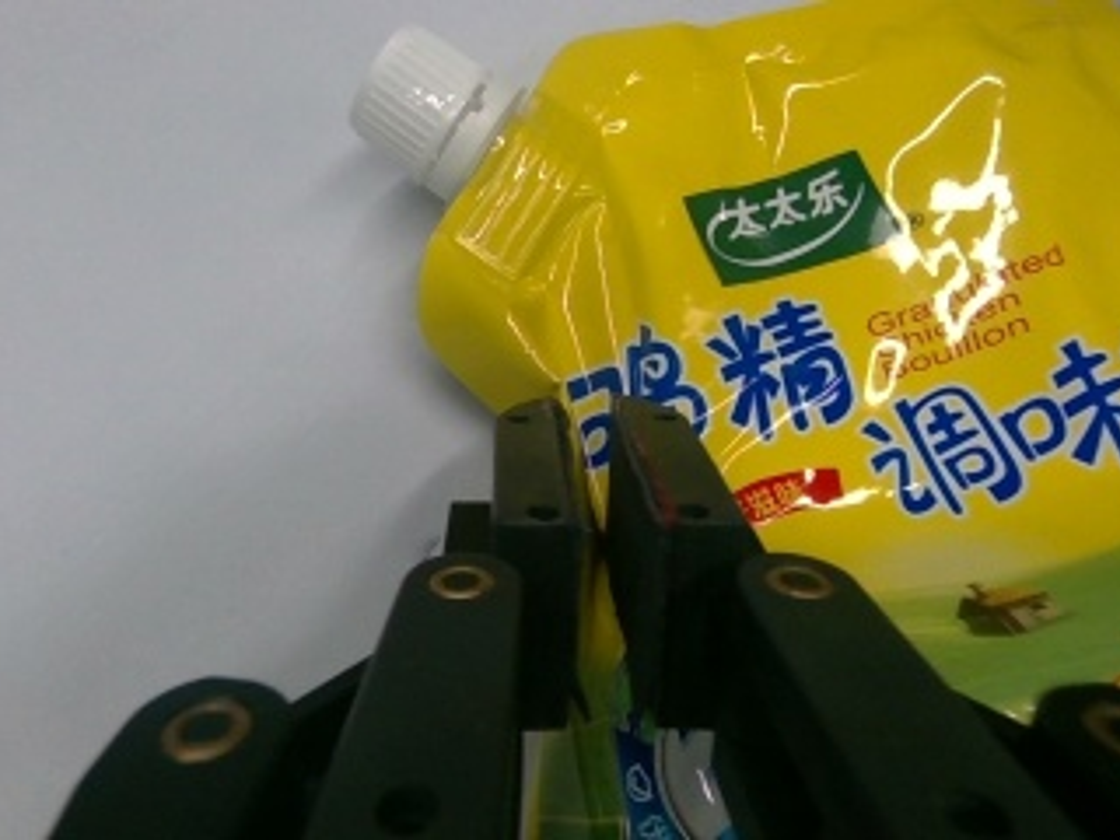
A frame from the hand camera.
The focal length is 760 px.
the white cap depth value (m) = 0.118
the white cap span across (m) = 0.021
